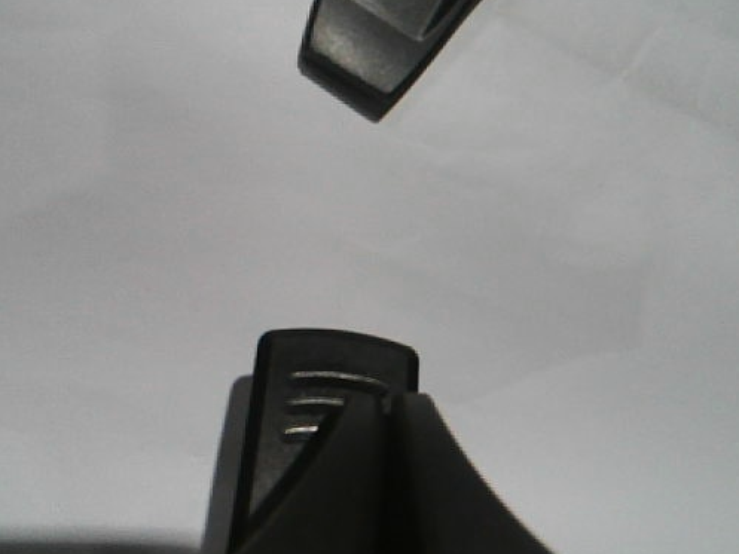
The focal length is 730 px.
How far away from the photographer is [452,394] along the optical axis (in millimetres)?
194

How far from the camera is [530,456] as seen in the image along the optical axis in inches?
7.52

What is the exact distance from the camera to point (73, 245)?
19.6cm

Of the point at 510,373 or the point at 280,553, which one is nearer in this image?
the point at 280,553

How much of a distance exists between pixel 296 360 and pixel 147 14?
12.8 cm

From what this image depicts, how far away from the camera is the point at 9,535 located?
16.6cm

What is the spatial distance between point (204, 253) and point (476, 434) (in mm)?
87

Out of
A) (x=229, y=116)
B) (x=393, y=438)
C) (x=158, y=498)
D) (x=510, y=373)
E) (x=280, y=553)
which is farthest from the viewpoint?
(x=229, y=116)

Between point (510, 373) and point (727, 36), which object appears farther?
point (727, 36)

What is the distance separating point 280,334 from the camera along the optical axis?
171 mm

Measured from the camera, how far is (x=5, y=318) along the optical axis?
186 mm

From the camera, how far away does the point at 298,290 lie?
0.199 meters

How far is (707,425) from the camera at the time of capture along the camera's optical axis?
203mm

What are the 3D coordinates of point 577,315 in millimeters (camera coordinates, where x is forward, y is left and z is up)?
(209, -59, -11)

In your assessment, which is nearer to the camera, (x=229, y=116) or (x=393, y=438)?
(x=393, y=438)

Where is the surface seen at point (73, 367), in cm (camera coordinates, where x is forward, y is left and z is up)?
(18.3, 7.2, -2.2)

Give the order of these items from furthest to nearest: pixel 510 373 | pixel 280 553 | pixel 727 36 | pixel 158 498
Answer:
pixel 727 36
pixel 510 373
pixel 158 498
pixel 280 553

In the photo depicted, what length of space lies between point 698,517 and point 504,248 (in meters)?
0.088

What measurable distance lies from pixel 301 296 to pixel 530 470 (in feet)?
0.247

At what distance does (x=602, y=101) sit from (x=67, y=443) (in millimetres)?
189

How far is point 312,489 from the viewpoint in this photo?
0.088 m

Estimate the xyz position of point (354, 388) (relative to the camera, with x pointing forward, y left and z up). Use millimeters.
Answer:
(169, 4, -26)
